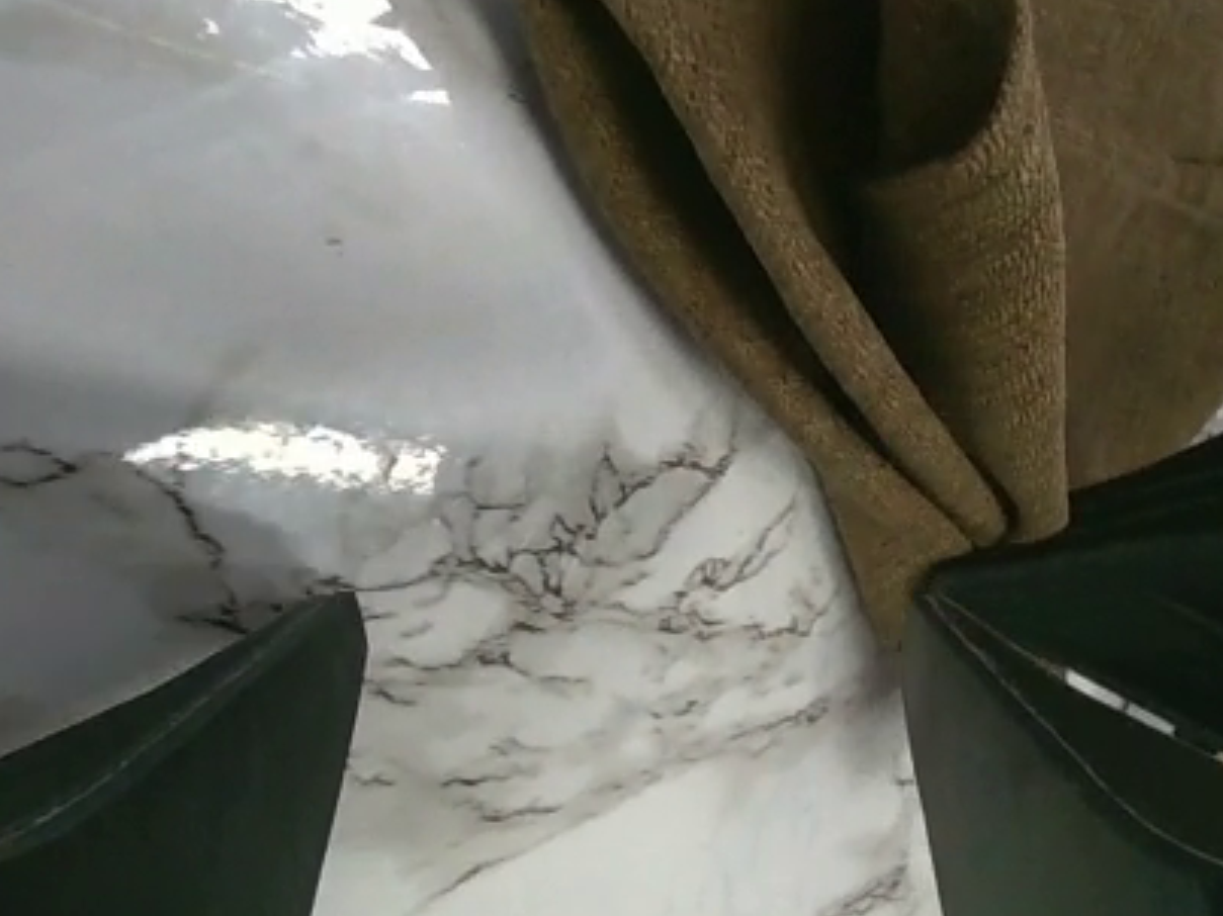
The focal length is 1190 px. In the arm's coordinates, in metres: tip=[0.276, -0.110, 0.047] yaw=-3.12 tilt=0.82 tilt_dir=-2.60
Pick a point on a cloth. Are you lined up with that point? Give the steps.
Cloth: pixel (969, 50)
Spot straight below the gripper: (477, 524)
Gap right in the image: about 0.045 m
Gap up in the image: about 0.065 m
Image right, in the arm's axes = (cos(yaw), sin(yaw)) = (cos(-3.12), sin(-3.12)) = (-1.000, -0.022)
Image up, in the arm's axes = (-sin(yaw), cos(yaw)) = (0.022, -1.000)
Move = gap right * image right + gap up * image up = 0.045 * (-1.000, -0.022) + 0.065 * (0.022, -1.000) = (-0.044, -0.066) m
New position = tip + move = (0.276, -0.110) + (-0.044, -0.066) = (0.232, -0.176) m
Length of the move = sqrt((-0.044)^2 + (-0.066)^2) = 0.079 m
Lined up (within 0.02 m)? 0.079 >= 0.02, so no
